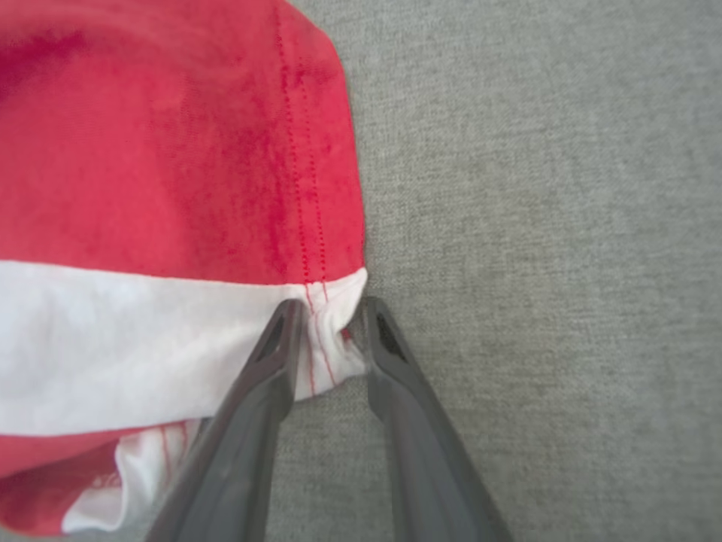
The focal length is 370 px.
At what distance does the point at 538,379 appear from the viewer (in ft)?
0.27

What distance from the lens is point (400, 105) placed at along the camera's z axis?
0.12 metres

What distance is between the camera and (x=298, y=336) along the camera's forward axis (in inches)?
3.51

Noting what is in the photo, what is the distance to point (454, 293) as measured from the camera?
0.09 m

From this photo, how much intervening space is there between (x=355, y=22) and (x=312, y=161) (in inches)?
2.32

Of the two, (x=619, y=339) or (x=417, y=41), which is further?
(x=417, y=41)

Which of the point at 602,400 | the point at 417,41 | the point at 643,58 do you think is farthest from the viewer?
the point at 417,41

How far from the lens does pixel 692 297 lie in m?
0.08

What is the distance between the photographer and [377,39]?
126 millimetres

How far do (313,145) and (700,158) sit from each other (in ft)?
0.32

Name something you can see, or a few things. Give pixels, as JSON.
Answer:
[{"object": "garment", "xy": [89, 188]}]

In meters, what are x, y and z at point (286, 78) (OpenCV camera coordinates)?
(-0.023, -0.059, 0.116)

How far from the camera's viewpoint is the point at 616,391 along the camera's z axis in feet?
0.26

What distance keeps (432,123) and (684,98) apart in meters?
0.06

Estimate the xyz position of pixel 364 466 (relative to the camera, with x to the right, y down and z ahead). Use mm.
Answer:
(1, 48, 87)

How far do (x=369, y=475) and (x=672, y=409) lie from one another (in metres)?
0.07

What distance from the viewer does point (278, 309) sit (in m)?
0.09
